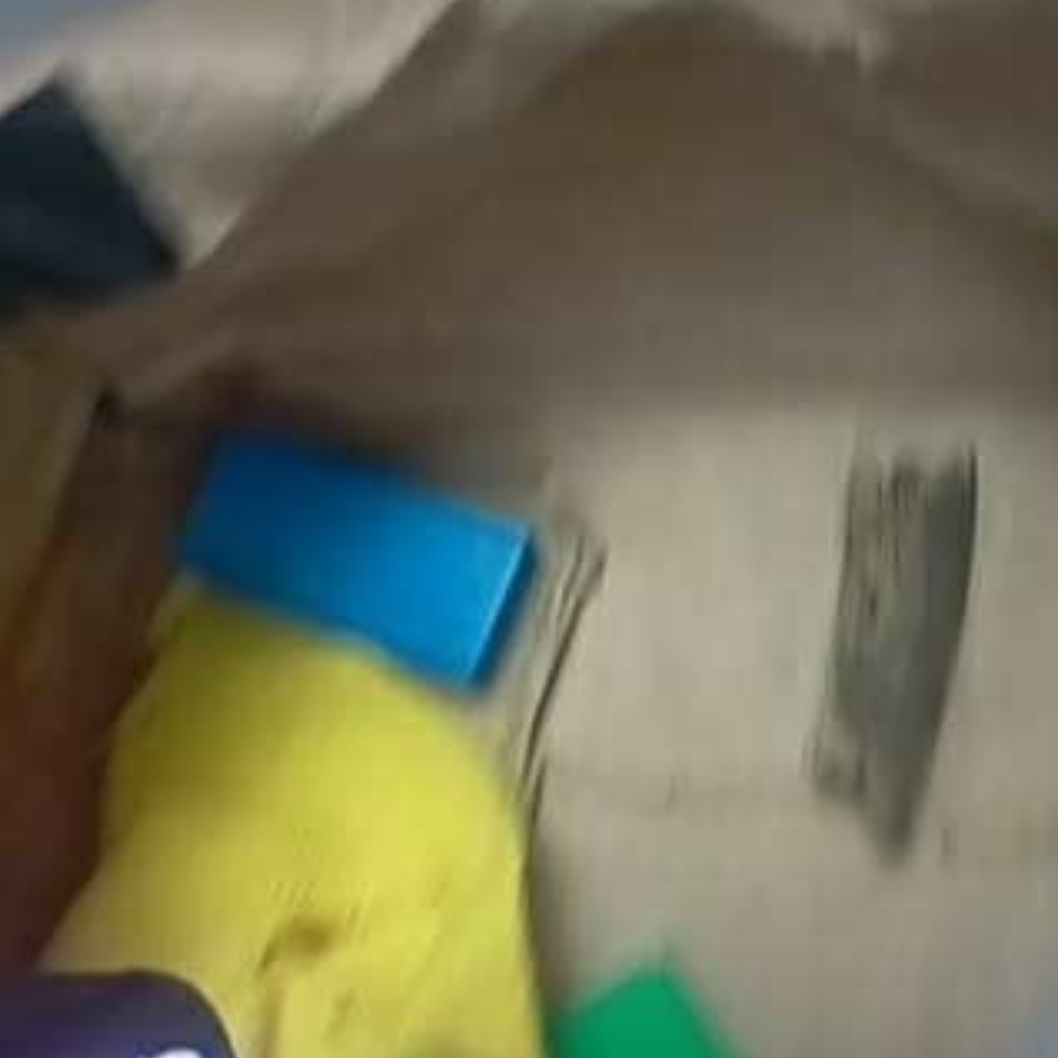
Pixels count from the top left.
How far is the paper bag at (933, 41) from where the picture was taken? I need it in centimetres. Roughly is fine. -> 14 centimetres, roughly.
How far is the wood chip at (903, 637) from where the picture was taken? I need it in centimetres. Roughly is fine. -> 19 centimetres, roughly.
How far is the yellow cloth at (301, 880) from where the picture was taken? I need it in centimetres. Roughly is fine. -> 19 centimetres, roughly.
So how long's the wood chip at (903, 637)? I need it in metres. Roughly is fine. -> It's about 0.07 metres long.
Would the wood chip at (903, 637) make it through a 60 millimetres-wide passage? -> yes
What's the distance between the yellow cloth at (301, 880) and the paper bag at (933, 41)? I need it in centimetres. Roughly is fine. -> Looks like 16 centimetres.
